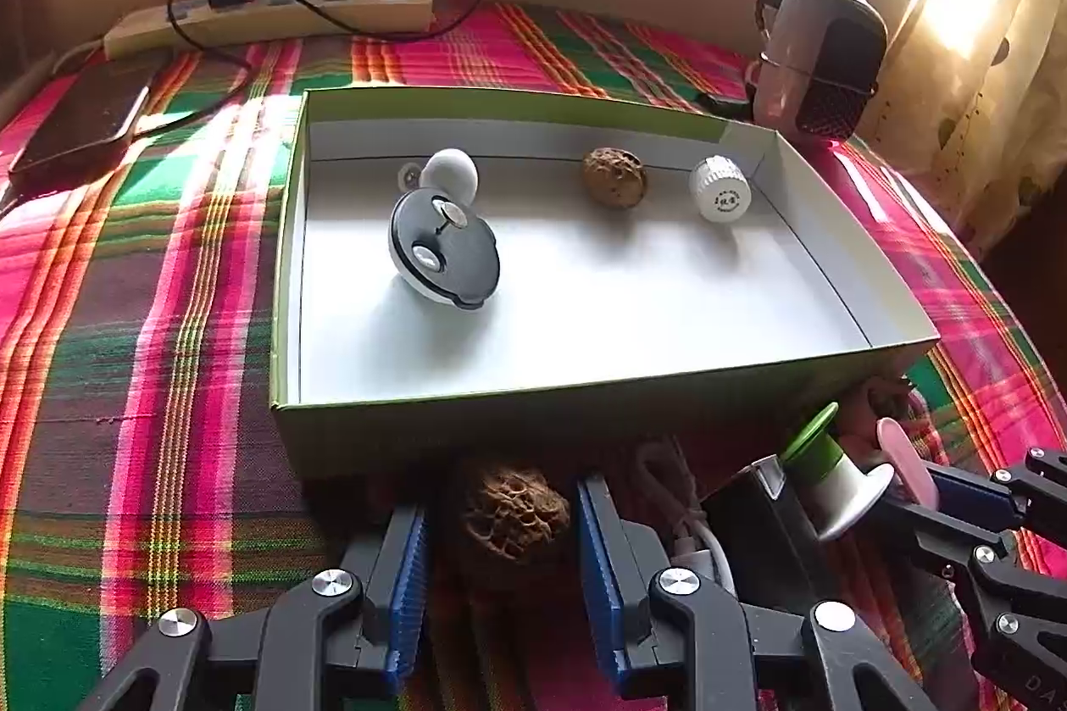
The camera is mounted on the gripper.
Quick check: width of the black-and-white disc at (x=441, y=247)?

Measured across, the black-and-white disc at (x=441, y=247) comes to 4.0 centimeters.

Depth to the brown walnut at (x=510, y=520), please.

From the viewpoint of this photo, the brown walnut at (x=510, y=520) is 10.4 centimeters away.

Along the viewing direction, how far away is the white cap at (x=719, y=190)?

The camera is separated from the white cap at (x=719, y=190) by 21.3 centimeters.

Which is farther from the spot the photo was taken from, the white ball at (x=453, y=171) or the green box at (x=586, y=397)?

Of the white ball at (x=453, y=171) and the green box at (x=586, y=397), the camera is farther from the white ball.

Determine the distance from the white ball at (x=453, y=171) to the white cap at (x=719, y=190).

The white ball at (x=453, y=171) and the white cap at (x=719, y=190) are 12.1 centimeters apart.

